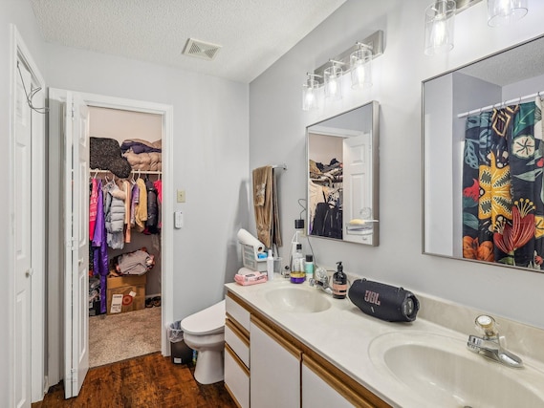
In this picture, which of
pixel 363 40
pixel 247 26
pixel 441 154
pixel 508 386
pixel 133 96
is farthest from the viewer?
pixel 133 96

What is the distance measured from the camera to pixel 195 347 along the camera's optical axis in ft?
7.03

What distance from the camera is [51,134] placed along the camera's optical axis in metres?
2.11

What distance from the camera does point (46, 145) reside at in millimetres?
2100

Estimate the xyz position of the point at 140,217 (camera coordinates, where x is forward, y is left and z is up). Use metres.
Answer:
(3.42, 1.47, -0.15)

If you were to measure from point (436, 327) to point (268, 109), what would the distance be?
1.96m

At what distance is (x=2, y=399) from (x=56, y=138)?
5.18 ft

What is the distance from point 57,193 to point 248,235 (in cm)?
138

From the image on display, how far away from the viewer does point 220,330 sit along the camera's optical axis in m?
2.12

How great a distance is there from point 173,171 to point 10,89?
1235mm

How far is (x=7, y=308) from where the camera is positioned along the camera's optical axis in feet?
4.30

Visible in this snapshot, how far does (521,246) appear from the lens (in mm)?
995

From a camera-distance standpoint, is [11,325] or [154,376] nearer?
[11,325]

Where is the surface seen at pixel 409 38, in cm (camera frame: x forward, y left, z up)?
(137, -62, 74)

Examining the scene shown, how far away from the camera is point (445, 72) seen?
3.99 feet

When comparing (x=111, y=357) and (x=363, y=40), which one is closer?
(x=363, y=40)

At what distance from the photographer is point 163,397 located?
2004 mm

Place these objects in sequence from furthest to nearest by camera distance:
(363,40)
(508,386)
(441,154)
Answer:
(363,40) → (441,154) → (508,386)

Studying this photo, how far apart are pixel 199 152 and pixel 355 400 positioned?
2206 millimetres

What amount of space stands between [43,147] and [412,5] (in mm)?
2291

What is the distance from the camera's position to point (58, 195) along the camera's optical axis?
2.15 meters

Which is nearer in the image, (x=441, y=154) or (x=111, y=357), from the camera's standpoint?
(x=441, y=154)

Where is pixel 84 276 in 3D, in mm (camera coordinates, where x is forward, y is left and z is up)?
(2222, 1358, -527)
